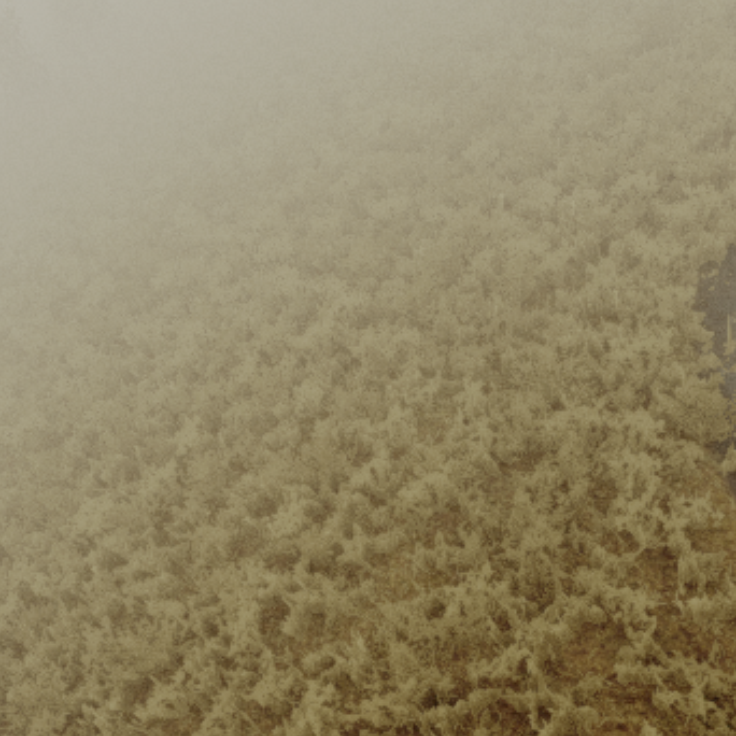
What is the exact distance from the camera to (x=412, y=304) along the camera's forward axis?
9.59 metres

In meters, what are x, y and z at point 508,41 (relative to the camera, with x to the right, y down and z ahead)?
(2.91, -6.94, 15.59)

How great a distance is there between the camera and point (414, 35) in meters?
18.4

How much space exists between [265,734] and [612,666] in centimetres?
302

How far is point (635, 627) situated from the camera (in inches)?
232

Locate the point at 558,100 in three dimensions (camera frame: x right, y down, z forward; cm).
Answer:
(326, -467, 1284)

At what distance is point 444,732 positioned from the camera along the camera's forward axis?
562 centimetres

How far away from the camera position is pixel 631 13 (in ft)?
48.0

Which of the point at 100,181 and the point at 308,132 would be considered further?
the point at 100,181

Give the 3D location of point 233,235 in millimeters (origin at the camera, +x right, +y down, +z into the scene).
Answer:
(-2574, -2456, 12855)

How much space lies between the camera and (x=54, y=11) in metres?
30.7

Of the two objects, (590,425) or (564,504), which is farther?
(590,425)

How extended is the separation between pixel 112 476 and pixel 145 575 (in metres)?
1.85

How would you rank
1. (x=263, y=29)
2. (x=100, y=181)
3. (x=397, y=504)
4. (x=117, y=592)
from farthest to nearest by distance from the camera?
(x=263, y=29)
(x=100, y=181)
(x=117, y=592)
(x=397, y=504)

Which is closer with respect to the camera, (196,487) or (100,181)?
(196,487)

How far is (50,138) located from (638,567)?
76.5 feet

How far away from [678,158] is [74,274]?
417 inches

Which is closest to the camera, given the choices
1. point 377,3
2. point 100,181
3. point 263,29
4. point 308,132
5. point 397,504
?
point 397,504

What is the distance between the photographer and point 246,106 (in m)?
18.2

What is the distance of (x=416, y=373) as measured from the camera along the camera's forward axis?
838 centimetres

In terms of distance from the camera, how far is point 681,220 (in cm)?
938

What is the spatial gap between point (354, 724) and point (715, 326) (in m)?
5.82

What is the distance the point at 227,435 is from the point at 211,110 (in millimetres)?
13055
